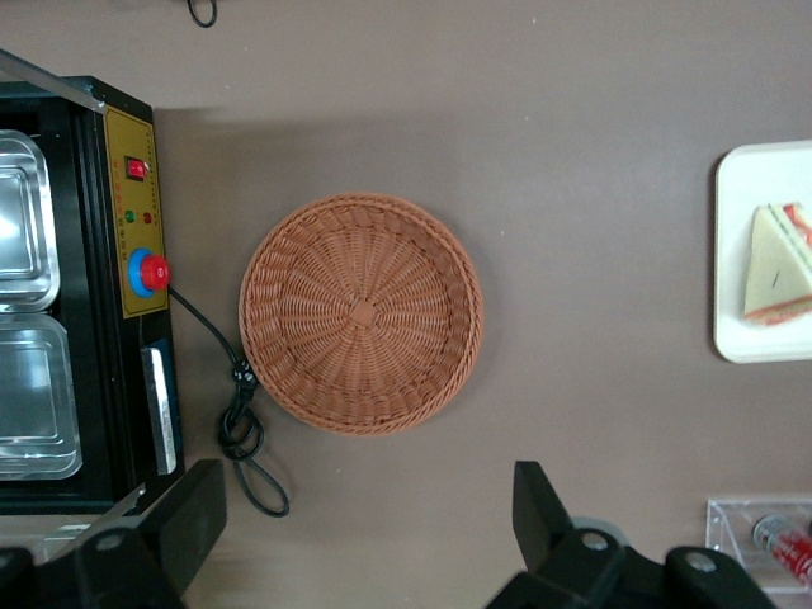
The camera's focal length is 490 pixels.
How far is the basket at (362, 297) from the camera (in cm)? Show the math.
True size ≈ 28.9 cm
Edge pixels: (240, 314), (482, 314)
Size in pixels = 482 − 240 = 242 px
Depth = focal length × true size ÷ size in pixels = 490 × 28.9 ÷ 242 = 58.5 cm
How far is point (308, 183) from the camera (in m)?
0.62
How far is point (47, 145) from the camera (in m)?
0.49
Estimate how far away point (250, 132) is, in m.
0.62
